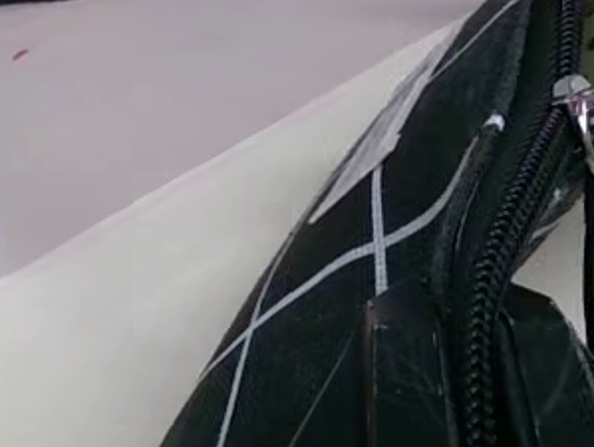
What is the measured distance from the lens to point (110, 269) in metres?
0.264

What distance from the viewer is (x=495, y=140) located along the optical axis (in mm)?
109

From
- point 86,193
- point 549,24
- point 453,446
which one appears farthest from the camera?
point 86,193

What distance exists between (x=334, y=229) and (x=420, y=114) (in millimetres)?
26

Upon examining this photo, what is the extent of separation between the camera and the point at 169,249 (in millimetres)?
267

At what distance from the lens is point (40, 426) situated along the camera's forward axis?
0.208 m

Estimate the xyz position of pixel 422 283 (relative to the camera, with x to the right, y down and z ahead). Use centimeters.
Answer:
(1.4, 0.7, 9.0)

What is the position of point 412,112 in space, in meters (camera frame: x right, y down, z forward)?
(0.022, -0.022, 0.152)

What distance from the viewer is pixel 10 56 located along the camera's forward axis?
0.481m

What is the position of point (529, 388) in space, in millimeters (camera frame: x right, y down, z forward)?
(21, 15, 68)

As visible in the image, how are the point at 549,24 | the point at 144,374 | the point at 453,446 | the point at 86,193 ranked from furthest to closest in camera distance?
the point at 86,193, the point at 144,374, the point at 549,24, the point at 453,446

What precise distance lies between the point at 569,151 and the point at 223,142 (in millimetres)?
232

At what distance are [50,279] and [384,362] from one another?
0.710 feet

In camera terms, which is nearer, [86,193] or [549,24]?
[549,24]

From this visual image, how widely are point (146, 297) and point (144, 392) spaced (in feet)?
0.139

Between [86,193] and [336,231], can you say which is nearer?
[336,231]

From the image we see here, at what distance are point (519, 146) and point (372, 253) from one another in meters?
0.030

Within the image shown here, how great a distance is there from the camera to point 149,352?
0.225 metres

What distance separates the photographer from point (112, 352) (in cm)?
22.8

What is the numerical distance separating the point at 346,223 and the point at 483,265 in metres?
0.057

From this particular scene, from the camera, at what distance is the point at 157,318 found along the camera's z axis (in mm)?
237

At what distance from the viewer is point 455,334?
76 mm

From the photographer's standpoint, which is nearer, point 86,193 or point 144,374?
point 144,374
